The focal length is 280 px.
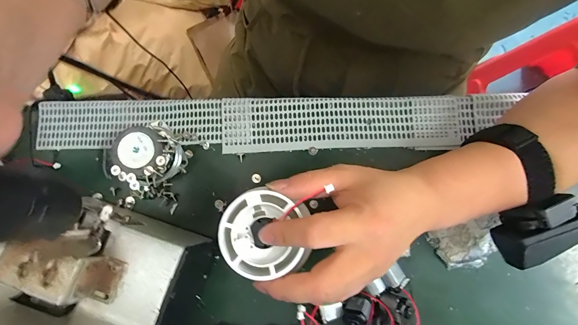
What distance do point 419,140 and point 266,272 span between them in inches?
7.59

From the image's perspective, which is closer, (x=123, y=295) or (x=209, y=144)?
(x=123, y=295)

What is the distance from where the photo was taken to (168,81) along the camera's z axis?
32.99 inches

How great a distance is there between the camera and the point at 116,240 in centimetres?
18.2

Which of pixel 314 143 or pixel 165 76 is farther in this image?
pixel 165 76

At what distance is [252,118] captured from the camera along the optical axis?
0.28m

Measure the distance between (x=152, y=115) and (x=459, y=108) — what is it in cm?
30.0

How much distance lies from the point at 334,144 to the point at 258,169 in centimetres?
7.7

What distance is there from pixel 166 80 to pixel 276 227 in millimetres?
799

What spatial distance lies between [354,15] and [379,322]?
23.9 centimetres

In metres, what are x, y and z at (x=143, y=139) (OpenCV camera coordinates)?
(-0.126, -0.020, 0.247)

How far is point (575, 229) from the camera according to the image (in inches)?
8.00

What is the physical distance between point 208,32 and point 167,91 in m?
0.23

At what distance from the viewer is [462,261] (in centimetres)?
25.0

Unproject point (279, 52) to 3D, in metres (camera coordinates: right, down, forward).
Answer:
(-0.011, -0.131, 0.341)

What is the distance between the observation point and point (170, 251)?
181 mm

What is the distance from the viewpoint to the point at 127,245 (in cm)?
18.2

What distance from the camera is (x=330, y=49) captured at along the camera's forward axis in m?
0.32

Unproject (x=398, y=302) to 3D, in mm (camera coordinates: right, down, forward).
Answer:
(88, 112, 228)

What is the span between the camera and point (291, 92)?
36.6 cm

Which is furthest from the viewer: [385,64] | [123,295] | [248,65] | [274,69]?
[248,65]

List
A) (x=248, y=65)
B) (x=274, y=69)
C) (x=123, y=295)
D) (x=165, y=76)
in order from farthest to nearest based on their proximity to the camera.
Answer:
(x=165, y=76) → (x=248, y=65) → (x=274, y=69) → (x=123, y=295)

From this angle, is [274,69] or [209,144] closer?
[209,144]
